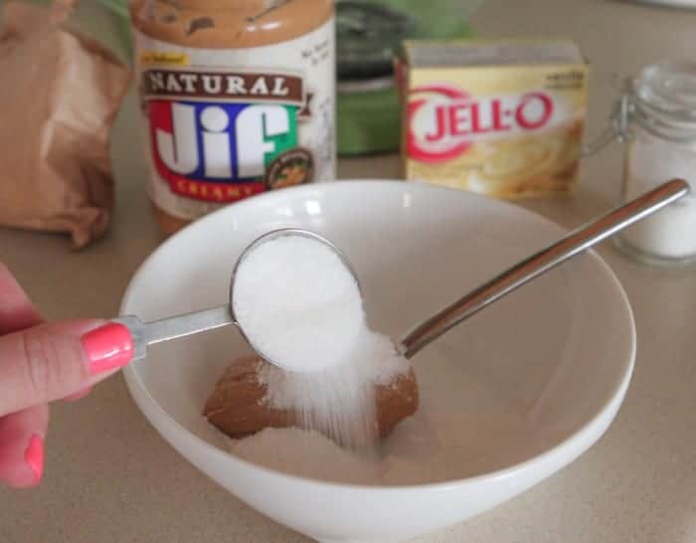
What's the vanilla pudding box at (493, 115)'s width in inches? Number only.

3.3

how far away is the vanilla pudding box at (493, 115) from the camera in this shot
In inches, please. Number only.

25.3

